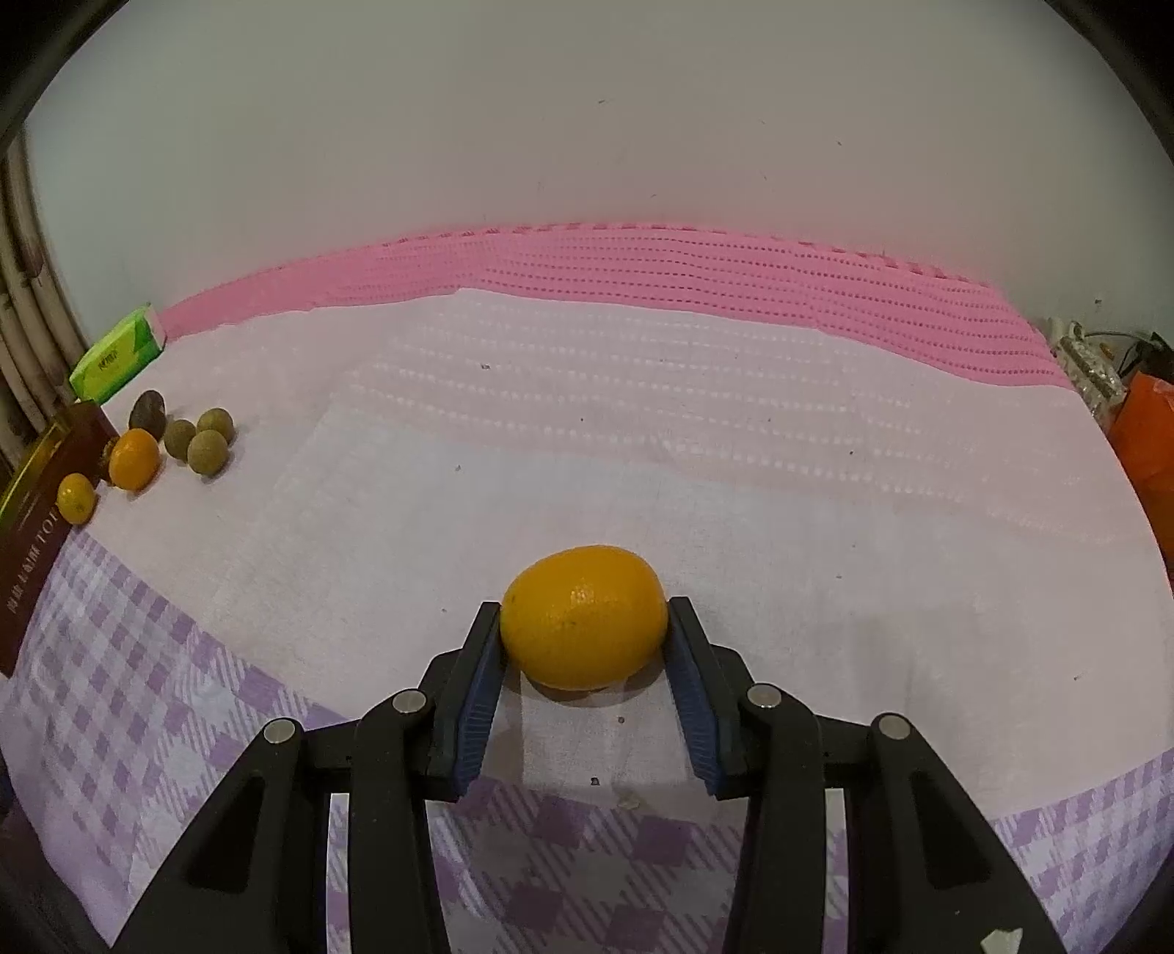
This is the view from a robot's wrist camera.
Input: Which would be the incorrect pick if the instruction was 'take the one on the right in this view', the orange at <585, 617> or the loose fruits?
Output: The loose fruits
Input: Which way could the orange at <585, 617> slide in the image and risk hitting the loose fruits, right or left?
Output: Left
Input: Which of the loose fruits or the orange at <585, 617> survives longer if the picture is cropped upward from its bottom?
Output: The loose fruits
